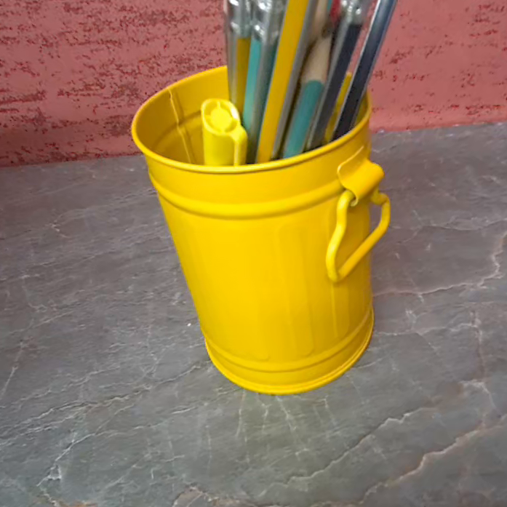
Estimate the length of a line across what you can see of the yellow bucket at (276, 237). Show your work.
True size ≈ 8.6 cm
Opposite edges: (179, 258), (377, 188)
Apparent size = √((377 - 179)² + (258 - 188)²) = 210 px
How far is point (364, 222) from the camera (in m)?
0.20
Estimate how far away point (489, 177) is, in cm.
35.5
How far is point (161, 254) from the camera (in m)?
0.33
